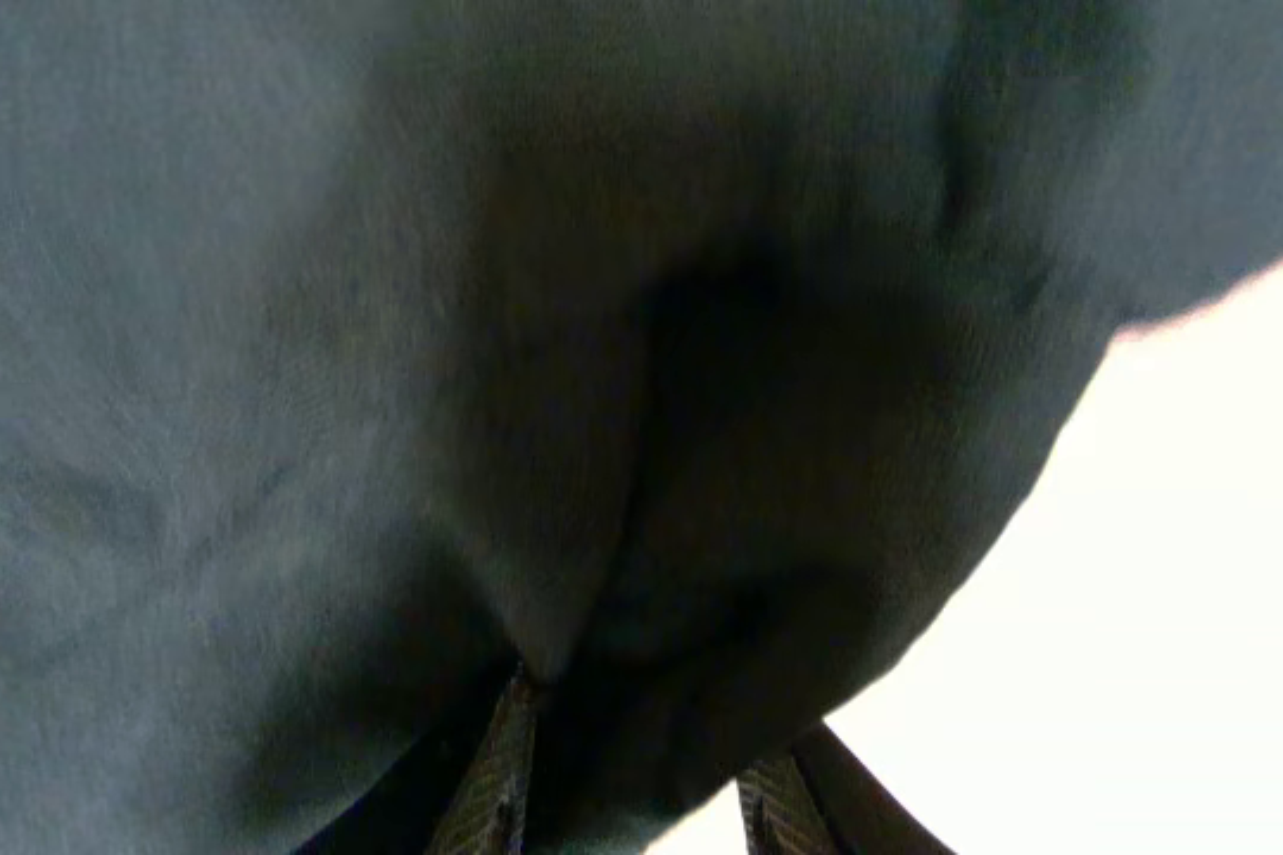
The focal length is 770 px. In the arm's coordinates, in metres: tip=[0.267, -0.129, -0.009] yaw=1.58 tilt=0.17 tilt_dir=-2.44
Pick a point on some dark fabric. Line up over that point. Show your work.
Dark fabric: at (483, 333)
Where the gripper would land: (636, 703)
Offset right in the picture ≈ -0.017 m
Offset up in the picture ≈ 0.045 m
Picture right, in the arm's axes = (cos(yaw), sin(yaw)) = (cos(1.58), sin(1.58)) = (-0.009, 1.000)
Picture up, in the arm's axes = (-sin(yaw), cos(yaw)) = (-1.000, -0.009)
Move = offset right × picture right + offset up × picture up = -0.017 × (-0.009, 1.000) + 0.045 × (-1.000, -0.009) = (-0.045, -0.017) m
Goal = tip + move = (0.267, -0.129) + (-0.045, -0.017) = (0.222, -0.146) m
Length of the move = √((-0.045)² + (-0.017)²) = 0.048 m
Lined up to begin with (within 0.02 m)? 0.048 ≥ 0.02, so no
